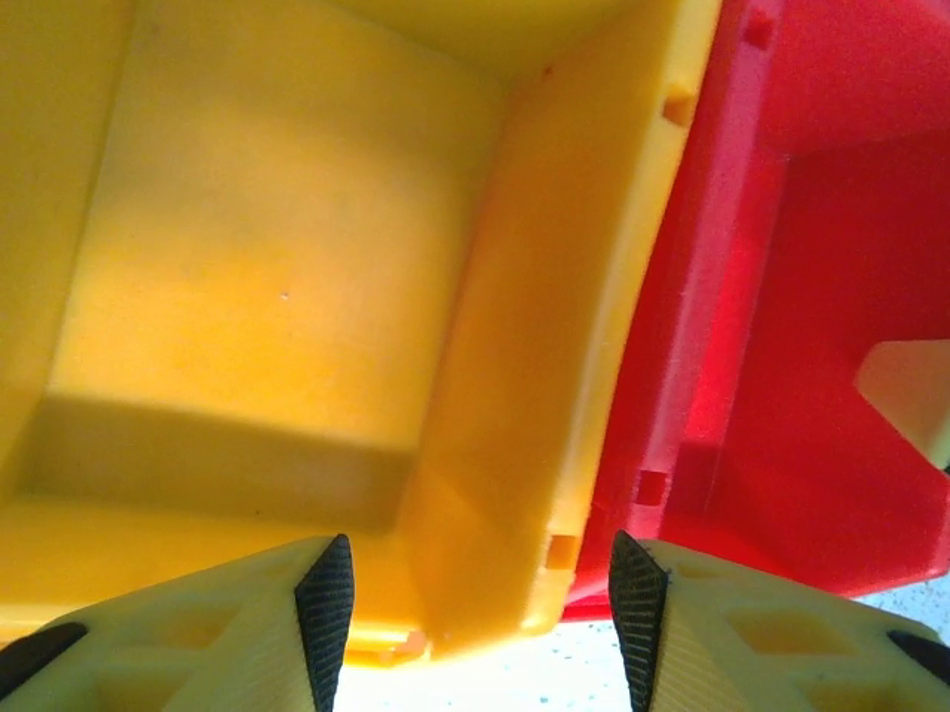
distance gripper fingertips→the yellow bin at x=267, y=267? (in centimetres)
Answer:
10.2 cm
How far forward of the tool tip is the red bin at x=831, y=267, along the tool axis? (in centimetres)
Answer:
11.8 cm
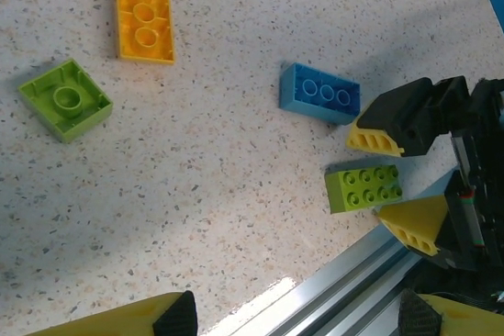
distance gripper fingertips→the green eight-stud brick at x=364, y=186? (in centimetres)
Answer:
20.3 cm
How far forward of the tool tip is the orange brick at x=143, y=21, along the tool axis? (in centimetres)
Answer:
17.1 cm
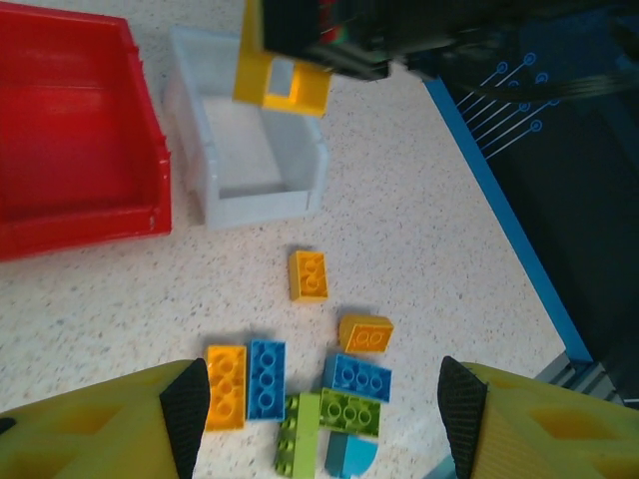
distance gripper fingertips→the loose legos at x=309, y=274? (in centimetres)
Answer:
29.1 cm
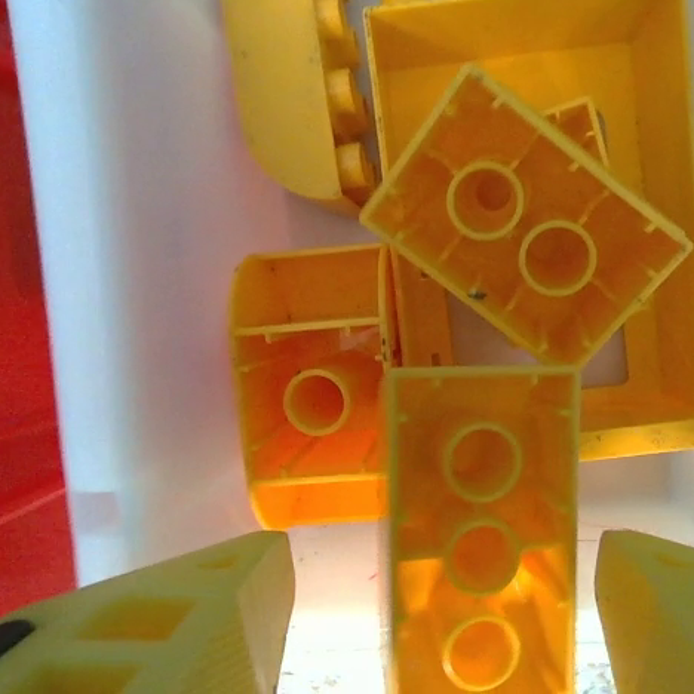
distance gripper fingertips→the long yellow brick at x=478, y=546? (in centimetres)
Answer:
0.7 cm
